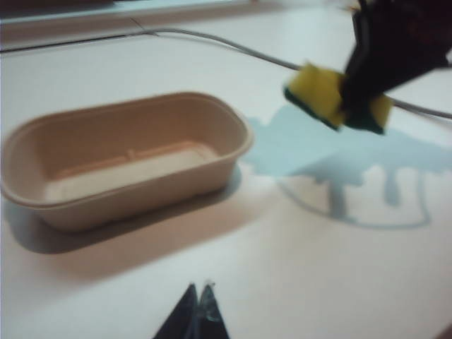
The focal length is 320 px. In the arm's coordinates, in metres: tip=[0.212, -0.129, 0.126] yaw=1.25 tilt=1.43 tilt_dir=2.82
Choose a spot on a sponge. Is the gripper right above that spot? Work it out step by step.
Sponge: at (313, 90)
Where the gripper would land: below the picture
Error right in the picture ~ 0.070 m
Error up in the picture ~ 0.189 m
Picture right, in the arm's axes = (cos(yaw), sin(yaw)) = (cos(1.25), sin(1.25)) = (0.315, 0.949)
Picture up, in the arm's axes = (-sin(yaw), cos(yaw)) = (-0.949, 0.315)
Move = error right * picture right + error up * picture up = 0.070 * (0.315, 0.949) + 0.189 * (-0.949, 0.315) = (-0.157, 0.126) m
Target = tip + move = (0.212, -0.129) + (-0.157, 0.126) = (0.055, -0.003) m
Distance to move = sqrt((-0.157)**2 + 0.126**2) = 0.201 m
Lined up (within 0.02 m)? 0.201 >= 0.02, so no
